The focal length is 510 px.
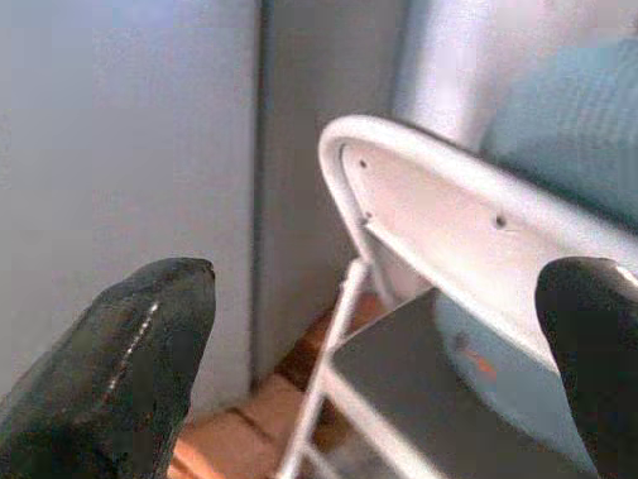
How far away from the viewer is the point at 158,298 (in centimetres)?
7.4

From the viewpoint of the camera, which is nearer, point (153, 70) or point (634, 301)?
point (634, 301)

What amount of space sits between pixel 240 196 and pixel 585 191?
373mm

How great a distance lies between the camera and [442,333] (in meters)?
0.54

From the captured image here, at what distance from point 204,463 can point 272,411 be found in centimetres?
12.6

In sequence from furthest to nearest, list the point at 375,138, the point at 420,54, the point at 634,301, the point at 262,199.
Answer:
the point at 420,54
the point at 262,199
the point at 375,138
the point at 634,301

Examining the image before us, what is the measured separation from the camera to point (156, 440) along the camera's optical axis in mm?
73

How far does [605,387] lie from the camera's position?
76 millimetres

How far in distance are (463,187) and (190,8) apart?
0.883ft

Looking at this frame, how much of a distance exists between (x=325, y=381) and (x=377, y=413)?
90 mm

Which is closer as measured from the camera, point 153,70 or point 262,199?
point 153,70

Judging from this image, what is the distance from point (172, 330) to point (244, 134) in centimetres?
47.3

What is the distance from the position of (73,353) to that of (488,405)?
1.817 feet

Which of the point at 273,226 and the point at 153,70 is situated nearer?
the point at 153,70

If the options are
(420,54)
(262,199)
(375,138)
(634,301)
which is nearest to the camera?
(634,301)

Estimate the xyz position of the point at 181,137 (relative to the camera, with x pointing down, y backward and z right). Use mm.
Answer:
(-95, -477, -127)

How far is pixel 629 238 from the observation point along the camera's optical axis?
0.26m

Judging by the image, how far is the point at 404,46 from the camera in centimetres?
82.0

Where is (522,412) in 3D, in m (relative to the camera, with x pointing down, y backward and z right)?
(0.175, -0.506, 0.206)

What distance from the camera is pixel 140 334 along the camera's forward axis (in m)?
0.07

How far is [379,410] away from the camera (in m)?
0.54

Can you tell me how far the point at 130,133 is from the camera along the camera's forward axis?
44.0cm

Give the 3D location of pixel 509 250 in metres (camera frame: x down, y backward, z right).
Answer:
(0.008, -0.338, 0.128)
